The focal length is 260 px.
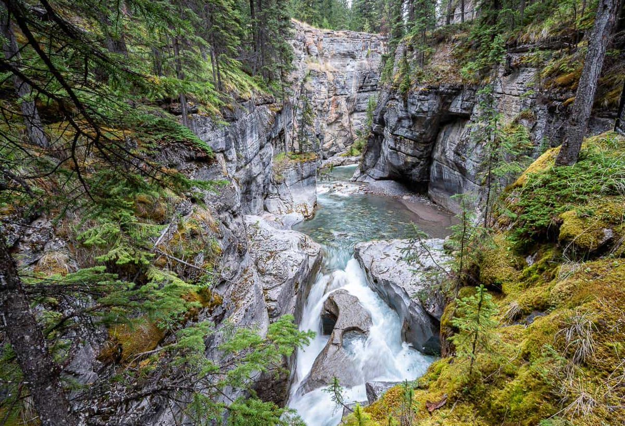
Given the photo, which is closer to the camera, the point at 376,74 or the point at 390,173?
the point at 390,173

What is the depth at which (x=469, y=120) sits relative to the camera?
18.7 m

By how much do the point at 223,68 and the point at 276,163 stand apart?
901 cm

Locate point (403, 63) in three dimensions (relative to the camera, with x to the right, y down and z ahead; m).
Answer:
(8.51, -13.92, 24.52)

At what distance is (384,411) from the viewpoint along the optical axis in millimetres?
3674

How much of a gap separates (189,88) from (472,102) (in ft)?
66.5

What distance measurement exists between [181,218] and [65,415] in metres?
4.07

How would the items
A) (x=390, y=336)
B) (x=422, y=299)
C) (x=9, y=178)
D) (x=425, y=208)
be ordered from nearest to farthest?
1. (x=9, y=178)
2. (x=422, y=299)
3. (x=390, y=336)
4. (x=425, y=208)

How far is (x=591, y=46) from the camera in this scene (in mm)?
5324

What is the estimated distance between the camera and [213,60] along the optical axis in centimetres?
1455

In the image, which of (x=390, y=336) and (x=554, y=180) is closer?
(x=554, y=180)

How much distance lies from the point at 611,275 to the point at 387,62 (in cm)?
3263

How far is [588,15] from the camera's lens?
414 inches

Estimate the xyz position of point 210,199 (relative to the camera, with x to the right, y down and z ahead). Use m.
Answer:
(-2.96, -0.39, 7.61)

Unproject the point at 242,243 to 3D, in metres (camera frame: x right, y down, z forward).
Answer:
(-2.22, 0.97, 8.42)

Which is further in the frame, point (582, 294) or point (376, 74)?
point (376, 74)

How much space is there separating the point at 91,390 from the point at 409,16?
33.8 metres

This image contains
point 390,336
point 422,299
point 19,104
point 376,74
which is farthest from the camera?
point 376,74

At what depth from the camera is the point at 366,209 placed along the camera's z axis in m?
21.9

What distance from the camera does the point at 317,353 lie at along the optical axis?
10.1m

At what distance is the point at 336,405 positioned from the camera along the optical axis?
9.66ft

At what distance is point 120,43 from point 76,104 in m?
8.97

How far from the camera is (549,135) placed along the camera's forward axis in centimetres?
1146
